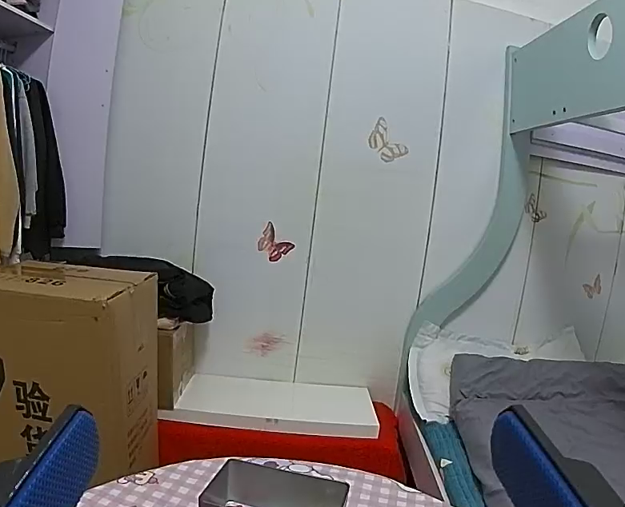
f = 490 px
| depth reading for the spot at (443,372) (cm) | 153 |
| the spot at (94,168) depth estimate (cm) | 155 |
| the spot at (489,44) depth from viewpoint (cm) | 157 |
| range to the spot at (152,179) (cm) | 162 |
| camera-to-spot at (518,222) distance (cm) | 162 |
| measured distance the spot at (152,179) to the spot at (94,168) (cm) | 21 |
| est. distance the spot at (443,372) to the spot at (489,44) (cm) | 114 |
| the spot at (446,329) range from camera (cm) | 169 |
